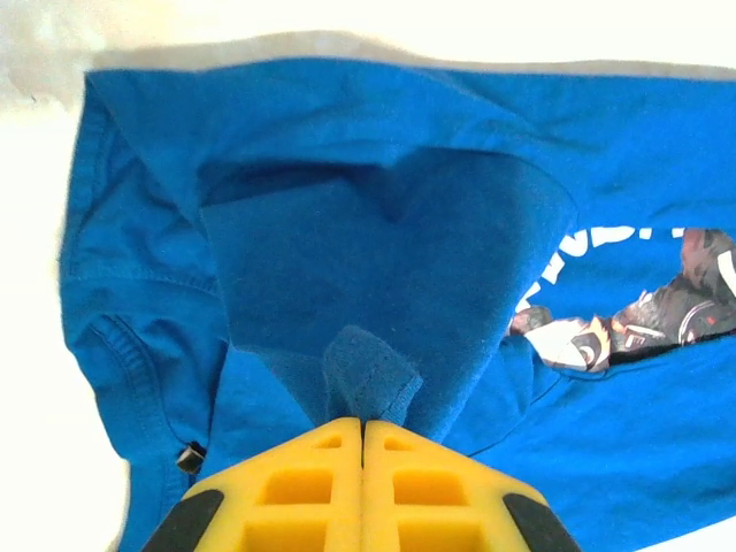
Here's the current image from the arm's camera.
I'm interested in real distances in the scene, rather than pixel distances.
Operator: Between the point at 424,83 and the point at 465,69, how far is it?
Robot: 2.4cm
Operator: Give me the depth of the point at 340,359.
Robot: 11.4cm
Operator: camera to the point at 625,62 distance pls
Robot: 22.2cm
Operator: Who's closer to the camera, the point at 25,290 or the point at 700,398?
Robot: The point at 25,290
Operator: Let me know the depth of the point at 465,69.
Robot: 20.5cm
Operator: Give me the depth of the point at 424,83.
Robot: 19.7cm
